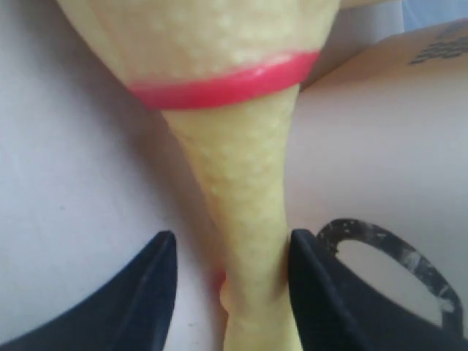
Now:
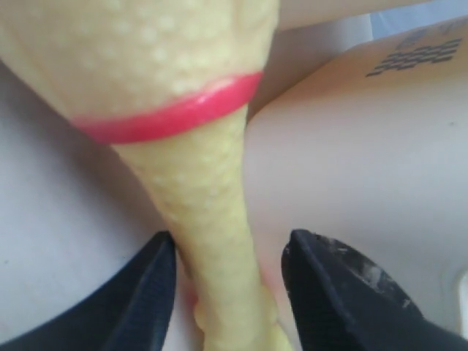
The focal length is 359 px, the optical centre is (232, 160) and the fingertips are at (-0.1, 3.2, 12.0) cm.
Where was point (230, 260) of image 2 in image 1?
[263, 241]
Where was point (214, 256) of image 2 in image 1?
[248, 235]
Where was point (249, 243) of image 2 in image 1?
[283, 227]
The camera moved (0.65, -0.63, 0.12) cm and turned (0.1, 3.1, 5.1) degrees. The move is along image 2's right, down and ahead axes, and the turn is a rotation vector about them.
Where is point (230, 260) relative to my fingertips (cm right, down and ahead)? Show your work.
Match in image 1: (263, 241)
Lens distortion: small
Corrected for the turn = (263, 241) rotated by (-0.1, -3.1, -5.1) degrees = (251, 239)
Parallax in x = 251 - 230 = 21 px
Pixels from centre = 251 - 232 = 19 px
Depth = (focal length * move right - pixels from centre * move ahead) / parallax = (359 * 0.65 - 19 * 0.12) / 21 = (233.35 - 2.28) / 21 = 231.07 / 21 = 11.0 cm
Right of the camera = (x - centre x) * depth / focal length = (230 - 232) * 11.0 / 359 = -0.1 cm
Down from the camera = (y - centre y) * depth / focal length = (260 - 160) * 11.0 / 359 = 3.1 cm
From the fingertips = (right, down, depth) - fingertips = (-0.1, 3.1, 11.0) - (-0.1, 3.2, 12.0) = (0.0, -0.1, -1.0) cm
Would the fingertips close on that exact spot? yes
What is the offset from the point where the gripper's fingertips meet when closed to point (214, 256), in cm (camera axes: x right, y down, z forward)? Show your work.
Match in image 1: (248, 235)
Lens distortion: small
Corrected for the turn = (248, 235) rotated by (-0.1, -3.1, -5.1) degrees = (235, 235)
Parallax in x = 235 - 214 = 21 px
Pixels from centre = 235 - 232 = 3 px
Depth = (focal length * move right - pixels from centre * move ahead) / parallax = (359 * 0.65 - 3 * 0.12) / 21 = (233.35 - 0.36) / 21 = 232.99 / 21 = 11.1 cm
Right of the camera = (x - centre x) * depth / focal length = (214 - 232) * 11.1 / 359 = -0.6 cm
Down from the camera = (y - centre y) * depth / focal length = (256 - 160) * 11.1 / 359 = 3.0 cm
From the fingertips = (right, down, depth) - fingertips = (-0.6, 3.0, 11.1) - (-0.1, 3.2, 12.0) = (-0.5, -0.2, -0.9) cm
Would the fingertips close on that exact spot? yes
